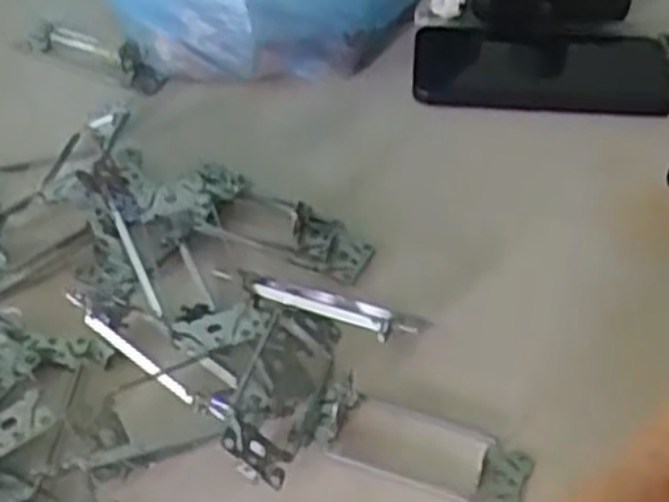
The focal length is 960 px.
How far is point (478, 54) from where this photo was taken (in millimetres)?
676

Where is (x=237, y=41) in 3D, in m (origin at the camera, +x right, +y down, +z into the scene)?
(-0.057, -0.125, 0.588)

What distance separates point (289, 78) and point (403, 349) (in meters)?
0.221

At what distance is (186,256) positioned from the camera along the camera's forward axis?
50.4 cm

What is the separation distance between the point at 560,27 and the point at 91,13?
31.3 cm

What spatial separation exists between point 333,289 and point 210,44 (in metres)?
0.191

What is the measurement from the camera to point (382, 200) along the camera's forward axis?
0.531m

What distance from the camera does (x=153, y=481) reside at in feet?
1.357

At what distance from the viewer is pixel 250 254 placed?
0.502 m

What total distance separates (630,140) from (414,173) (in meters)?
0.136

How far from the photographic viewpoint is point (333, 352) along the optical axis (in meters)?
0.458

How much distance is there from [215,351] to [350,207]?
0.125 meters

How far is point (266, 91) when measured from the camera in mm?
577

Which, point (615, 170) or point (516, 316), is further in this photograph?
point (615, 170)

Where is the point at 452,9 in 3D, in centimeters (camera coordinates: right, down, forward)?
(8.1, -16.5, 65.6)

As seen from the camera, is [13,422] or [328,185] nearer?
[13,422]

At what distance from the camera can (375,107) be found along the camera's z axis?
0.590m

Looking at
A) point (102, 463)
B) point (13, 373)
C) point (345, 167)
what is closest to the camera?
point (102, 463)

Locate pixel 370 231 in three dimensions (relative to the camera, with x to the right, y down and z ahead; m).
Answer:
(0.020, -0.011, 0.519)

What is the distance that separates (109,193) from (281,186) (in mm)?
90

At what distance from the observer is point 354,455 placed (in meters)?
0.422

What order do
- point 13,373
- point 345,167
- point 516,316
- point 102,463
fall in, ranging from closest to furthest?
point 102,463, point 13,373, point 516,316, point 345,167

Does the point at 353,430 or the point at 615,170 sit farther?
the point at 615,170
